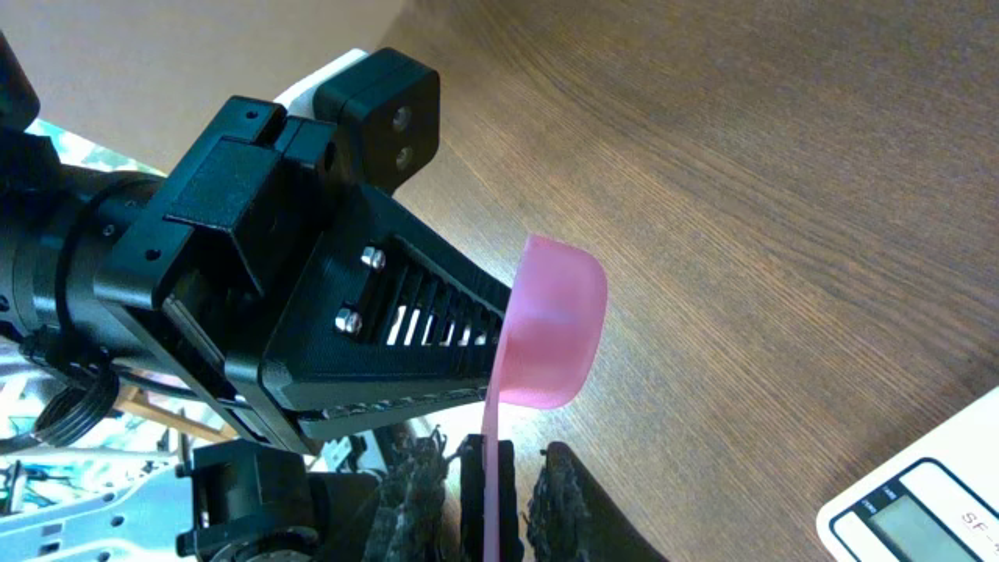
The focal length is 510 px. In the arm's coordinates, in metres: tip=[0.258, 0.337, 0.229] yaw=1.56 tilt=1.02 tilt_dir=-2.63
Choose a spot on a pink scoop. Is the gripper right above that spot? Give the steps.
Pink scoop: pixel (556, 309)
Going straight down, the gripper lands at: (505, 467)
Offset right in the picture ≈ 0.002 m
Offset up in the picture ≈ 0.036 m
Picture right, in the arm's axes = (cos(yaw), sin(yaw)) = (cos(1.56), sin(1.56)) = (0.011, 1.000)
Picture up, in the arm's axes = (-sin(yaw), cos(yaw)) = (-1.000, 0.011)
Move = offset right × picture right + offset up × picture up = 0.002 × (0.011, 1.000) + 0.036 × (-1.000, 0.011) = (-0.036, 0.002) m
Goal = tip + move = (0.258, 0.337) + (-0.036, 0.002) = (0.222, 0.339) m
Distance to move = √((-0.036)² + 0.002²) = 0.036 m
Lined up (within 0.02 m)? 0.036 ≥ 0.02, so no
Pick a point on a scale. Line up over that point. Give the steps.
Scale: pixel (913, 515)
Going straight down, the gripper lands at: (505, 467)
Offset right in the picture ≈ 0.054 m
Offset up in the picture ≈ -0.011 m
Picture right, in the arm's axes = (cos(yaw), sin(yaw)) = (cos(1.56), sin(1.56)) = (0.011, 1.000)
Picture up, in the arm's axes = (-sin(yaw), cos(yaw)) = (-1.000, 0.011)
Move = offset right × picture right + offset up × picture up = 0.054 × (0.011, 1.000) + (-0.011) × (-1.000, 0.011) = (0.012, 0.054) m
Goal = tip + move = (0.258, 0.337) + (0.012, 0.054) = (0.270, 0.391) m
Distance to move = √(0.012² + 0.054²) = 0.055 m
Lined up already (within 0.02 m)? 0.055 ≥ 0.02, so no
